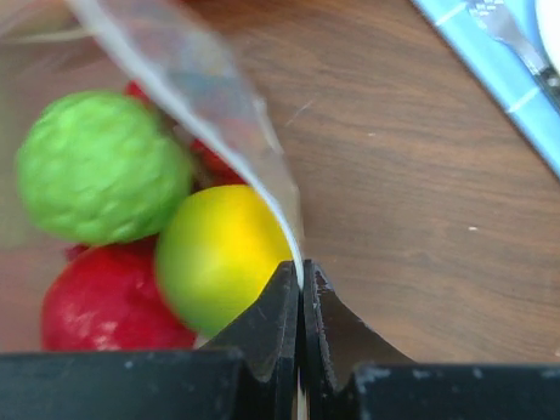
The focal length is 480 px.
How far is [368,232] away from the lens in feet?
1.211

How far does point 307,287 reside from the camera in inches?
4.74

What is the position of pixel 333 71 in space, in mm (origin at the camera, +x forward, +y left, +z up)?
(364, -41, 106)

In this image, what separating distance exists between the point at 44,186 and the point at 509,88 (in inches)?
12.33

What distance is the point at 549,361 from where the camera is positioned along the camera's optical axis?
361 mm

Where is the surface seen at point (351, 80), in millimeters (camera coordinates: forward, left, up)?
(363, -55, 99)

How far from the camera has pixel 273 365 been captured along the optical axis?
0.239 feet

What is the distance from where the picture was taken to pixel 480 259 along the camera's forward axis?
36.2 centimetres

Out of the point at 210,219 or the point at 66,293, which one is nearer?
the point at 210,219

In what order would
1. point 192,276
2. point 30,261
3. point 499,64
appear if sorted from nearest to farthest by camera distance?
point 192,276 → point 499,64 → point 30,261

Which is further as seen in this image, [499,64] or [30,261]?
[30,261]

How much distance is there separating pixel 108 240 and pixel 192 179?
0.047 meters

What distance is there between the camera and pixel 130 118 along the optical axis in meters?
0.210

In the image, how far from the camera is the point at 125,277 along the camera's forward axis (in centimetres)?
22.7

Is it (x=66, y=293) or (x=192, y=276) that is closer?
(x=192, y=276)

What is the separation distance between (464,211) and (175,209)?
0.237 m

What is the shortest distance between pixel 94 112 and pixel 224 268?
9.0cm

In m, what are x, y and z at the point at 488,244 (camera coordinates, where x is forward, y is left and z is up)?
(0.360, -0.161, -0.027)

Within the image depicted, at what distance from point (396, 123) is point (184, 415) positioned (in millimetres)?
353

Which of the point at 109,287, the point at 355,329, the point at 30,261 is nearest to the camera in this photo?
the point at 355,329

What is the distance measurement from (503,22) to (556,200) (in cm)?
14.0

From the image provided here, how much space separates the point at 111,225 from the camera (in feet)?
0.691

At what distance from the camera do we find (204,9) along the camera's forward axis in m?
0.371
